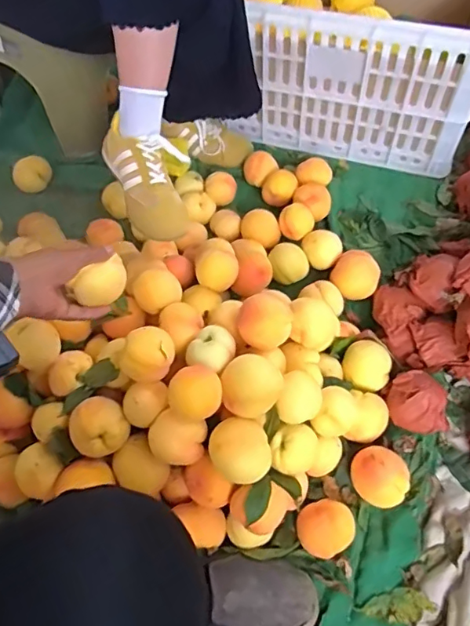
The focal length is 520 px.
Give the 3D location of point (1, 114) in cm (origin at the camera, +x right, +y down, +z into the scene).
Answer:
(-51.6, -43.7, 111.5)

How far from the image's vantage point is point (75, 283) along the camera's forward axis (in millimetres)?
579

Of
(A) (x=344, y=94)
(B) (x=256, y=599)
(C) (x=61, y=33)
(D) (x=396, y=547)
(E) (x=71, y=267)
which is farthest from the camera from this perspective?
(A) (x=344, y=94)

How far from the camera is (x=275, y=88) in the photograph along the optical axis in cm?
96.6

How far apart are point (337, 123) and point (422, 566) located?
764 mm

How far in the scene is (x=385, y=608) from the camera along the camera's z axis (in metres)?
0.682

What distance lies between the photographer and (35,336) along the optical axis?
67.5 centimetres

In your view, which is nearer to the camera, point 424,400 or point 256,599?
point 256,599

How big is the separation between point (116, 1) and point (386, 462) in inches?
29.43

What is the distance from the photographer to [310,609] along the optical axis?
660mm

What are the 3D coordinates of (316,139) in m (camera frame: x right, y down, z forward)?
(0.168, -0.358, 1.048)

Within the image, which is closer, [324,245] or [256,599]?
[256,599]

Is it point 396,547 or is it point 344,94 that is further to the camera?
point 344,94

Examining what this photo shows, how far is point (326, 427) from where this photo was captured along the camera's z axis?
700 mm

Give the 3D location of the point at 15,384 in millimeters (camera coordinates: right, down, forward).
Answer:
(-298, 96, 714)

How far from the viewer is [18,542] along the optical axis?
13.53 inches

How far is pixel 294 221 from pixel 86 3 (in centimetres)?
47.1

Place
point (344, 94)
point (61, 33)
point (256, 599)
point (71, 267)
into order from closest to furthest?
point (71, 267) < point (256, 599) < point (61, 33) < point (344, 94)

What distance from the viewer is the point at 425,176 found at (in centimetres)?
104.3

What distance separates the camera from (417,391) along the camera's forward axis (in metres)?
0.725

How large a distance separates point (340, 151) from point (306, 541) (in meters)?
0.734

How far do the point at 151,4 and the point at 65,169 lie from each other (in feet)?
1.367

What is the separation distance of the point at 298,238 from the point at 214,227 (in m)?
0.157
